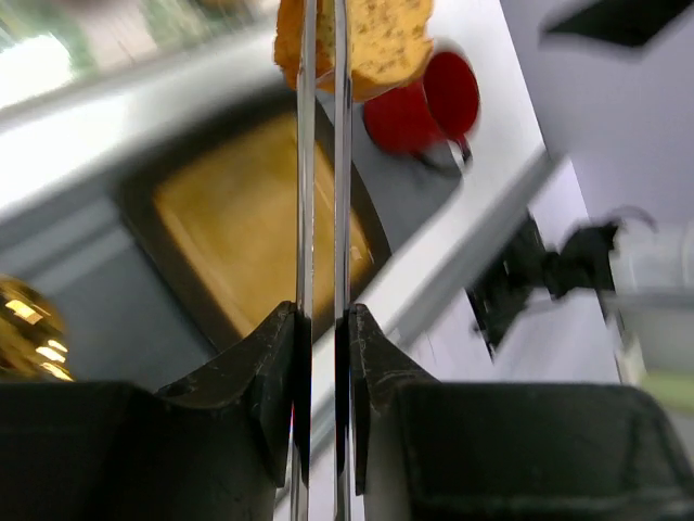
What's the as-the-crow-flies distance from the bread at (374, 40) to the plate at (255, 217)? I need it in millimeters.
194 millimeters.
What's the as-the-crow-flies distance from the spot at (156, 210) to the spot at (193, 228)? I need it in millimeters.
33 millimeters.
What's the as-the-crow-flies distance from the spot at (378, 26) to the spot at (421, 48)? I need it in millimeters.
26 millimeters.
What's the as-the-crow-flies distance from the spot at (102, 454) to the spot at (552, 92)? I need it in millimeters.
802 millimeters.
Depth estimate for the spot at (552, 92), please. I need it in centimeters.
68.4 centimeters.
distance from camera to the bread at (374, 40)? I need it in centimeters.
18.7 centimeters.
